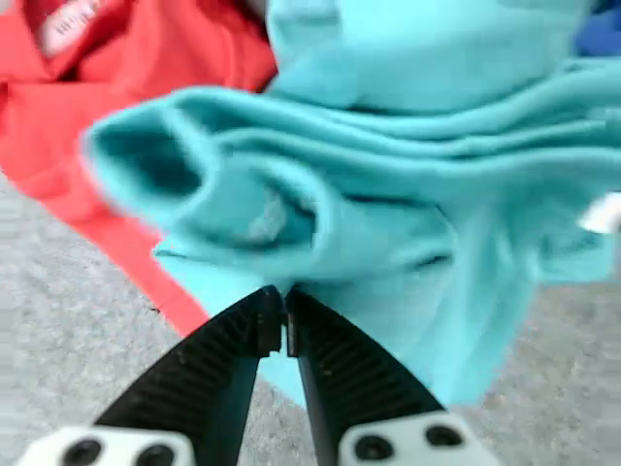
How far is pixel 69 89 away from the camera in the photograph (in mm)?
164

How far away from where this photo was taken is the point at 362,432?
0.247 ft

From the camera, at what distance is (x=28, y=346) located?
214 millimetres

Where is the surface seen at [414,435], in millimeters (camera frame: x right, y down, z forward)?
(20, 35, 75)

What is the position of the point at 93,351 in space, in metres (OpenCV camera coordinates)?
(-0.099, 0.060, 0.215)

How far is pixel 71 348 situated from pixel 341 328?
6.37 inches

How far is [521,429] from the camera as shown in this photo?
0.748 ft

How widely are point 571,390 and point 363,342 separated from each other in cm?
17.5

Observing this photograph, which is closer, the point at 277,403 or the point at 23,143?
the point at 23,143

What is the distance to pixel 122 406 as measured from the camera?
8.4cm

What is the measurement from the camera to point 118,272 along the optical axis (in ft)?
0.663

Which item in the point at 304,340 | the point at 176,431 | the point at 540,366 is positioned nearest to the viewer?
the point at 176,431

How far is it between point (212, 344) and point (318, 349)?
2.5 cm

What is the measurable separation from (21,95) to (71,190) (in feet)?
0.130

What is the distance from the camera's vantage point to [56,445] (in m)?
0.072

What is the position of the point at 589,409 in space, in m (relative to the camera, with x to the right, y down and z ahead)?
(0.147, 0.092, 0.223)

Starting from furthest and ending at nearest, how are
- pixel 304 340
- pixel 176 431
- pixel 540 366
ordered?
pixel 540 366 → pixel 304 340 → pixel 176 431

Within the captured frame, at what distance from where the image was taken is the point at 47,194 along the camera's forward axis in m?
0.177

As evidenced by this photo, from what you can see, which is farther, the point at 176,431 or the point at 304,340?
the point at 304,340

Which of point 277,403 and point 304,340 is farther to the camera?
point 277,403

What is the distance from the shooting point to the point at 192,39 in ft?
0.509

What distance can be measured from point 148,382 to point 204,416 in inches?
0.61
